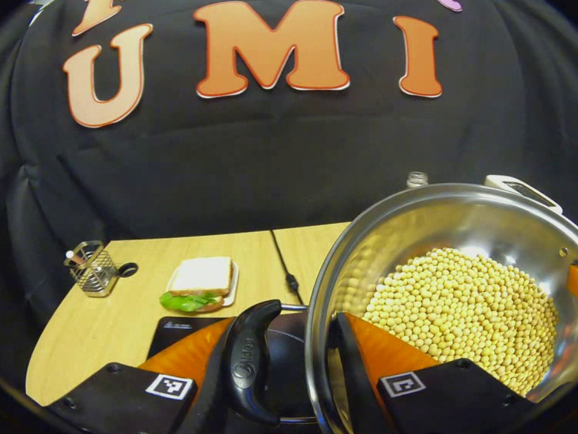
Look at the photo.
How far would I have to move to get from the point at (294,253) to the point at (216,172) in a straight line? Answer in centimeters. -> 28.0 cm.
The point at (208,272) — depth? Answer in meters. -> 0.404 m.
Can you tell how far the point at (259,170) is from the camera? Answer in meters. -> 0.554 m.
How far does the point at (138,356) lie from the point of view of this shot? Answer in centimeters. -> 25.3 cm.
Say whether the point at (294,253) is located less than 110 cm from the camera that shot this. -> Yes.
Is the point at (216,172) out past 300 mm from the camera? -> Yes.
